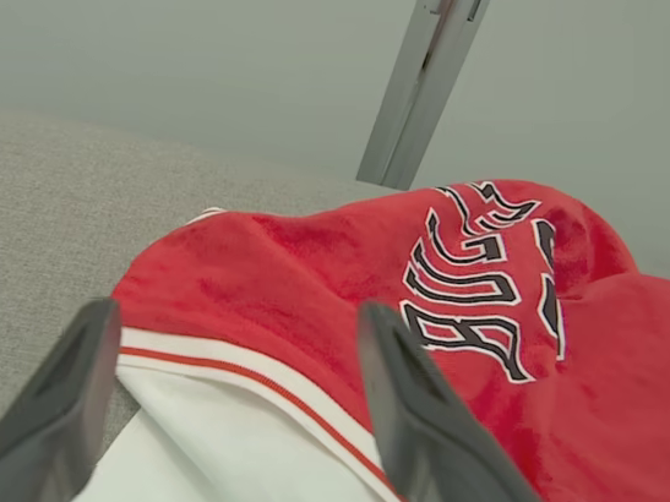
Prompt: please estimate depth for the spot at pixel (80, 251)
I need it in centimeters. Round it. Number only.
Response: 29

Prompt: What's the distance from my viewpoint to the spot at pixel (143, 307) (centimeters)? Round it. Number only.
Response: 23

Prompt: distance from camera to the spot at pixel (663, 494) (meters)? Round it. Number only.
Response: 0.27

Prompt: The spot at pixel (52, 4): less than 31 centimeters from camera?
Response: No.

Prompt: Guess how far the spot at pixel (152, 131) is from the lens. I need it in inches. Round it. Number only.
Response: 30

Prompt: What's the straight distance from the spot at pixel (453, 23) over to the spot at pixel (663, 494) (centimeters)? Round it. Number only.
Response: 59

